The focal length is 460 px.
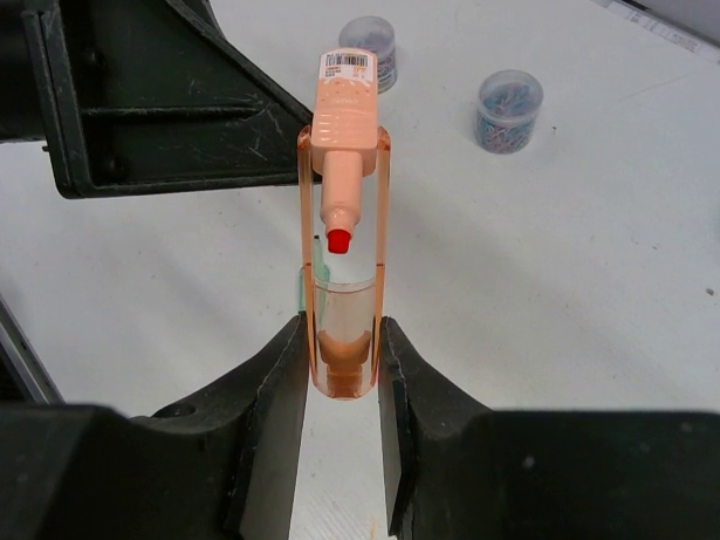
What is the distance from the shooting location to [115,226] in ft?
1.622

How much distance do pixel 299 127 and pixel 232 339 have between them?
316 millimetres

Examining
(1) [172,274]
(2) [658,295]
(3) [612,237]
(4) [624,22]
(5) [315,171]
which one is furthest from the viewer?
(4) [624,22]

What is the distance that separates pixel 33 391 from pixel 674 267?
23.39 inches

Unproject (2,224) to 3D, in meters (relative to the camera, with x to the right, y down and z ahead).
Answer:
(-0.404, -0.052, 0.518)

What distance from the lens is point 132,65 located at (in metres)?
0.137

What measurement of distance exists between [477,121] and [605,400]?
279mm

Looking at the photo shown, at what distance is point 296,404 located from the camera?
0.369 feet

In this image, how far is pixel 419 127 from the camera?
1.601ft

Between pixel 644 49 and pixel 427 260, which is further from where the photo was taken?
pixel 644 49

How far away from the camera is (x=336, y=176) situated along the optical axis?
0.411 ft

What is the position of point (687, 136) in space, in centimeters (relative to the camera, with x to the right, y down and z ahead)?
(31.9, -13.0, 44.0)

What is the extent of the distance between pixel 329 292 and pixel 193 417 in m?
0.070

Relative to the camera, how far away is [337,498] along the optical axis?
36.2 cm

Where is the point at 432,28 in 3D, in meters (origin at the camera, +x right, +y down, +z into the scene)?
(0.085, -0.283, 0.539)

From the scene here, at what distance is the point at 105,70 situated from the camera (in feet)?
0.447

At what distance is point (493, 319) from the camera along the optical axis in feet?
1.311

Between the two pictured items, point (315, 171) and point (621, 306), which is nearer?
point (315, 171)

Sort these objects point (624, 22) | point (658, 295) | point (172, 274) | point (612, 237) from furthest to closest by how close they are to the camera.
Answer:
point (624, 22) > point (172, 274) > point (612, 237) > point (658, 295)

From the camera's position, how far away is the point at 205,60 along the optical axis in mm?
140

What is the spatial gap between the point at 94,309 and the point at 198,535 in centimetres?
47.2

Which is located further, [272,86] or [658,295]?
[658,295]

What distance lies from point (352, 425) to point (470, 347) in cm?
12.0
